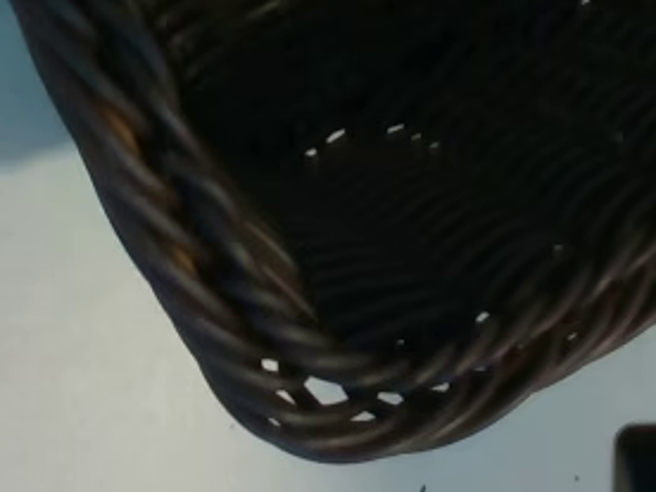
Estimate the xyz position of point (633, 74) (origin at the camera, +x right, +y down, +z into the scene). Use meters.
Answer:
(0.050, -0.028, 0.199)

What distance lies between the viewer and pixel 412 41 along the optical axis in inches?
8.55

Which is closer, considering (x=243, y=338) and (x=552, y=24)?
(x=243, y=338)

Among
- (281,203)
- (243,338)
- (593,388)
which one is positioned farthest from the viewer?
(593,388)

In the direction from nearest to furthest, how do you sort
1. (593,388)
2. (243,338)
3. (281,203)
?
(243,338), (281,203), (593,388)

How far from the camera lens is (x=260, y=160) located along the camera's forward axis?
0.21 m

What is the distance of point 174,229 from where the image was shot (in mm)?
136

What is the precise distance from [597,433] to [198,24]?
0.13 m

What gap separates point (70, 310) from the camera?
8.20 inches

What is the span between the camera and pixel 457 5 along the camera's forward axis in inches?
8.63

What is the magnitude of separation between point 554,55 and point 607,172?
41mm

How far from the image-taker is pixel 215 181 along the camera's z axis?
0.14 m

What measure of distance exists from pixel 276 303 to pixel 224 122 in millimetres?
68

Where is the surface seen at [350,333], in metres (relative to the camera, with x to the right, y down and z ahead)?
(0.003, 0.011, 0.155)

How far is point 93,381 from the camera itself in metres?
0.21

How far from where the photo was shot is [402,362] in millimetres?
152

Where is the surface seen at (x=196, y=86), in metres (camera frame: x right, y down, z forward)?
(-0.022, -0.026, 0.202)

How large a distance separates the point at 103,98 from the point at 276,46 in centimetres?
8.2

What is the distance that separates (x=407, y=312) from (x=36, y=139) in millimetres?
72

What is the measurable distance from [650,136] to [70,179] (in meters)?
0.09

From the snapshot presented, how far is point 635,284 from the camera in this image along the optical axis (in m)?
0.17

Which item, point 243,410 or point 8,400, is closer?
point 243,410

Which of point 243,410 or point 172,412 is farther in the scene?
point 172,412
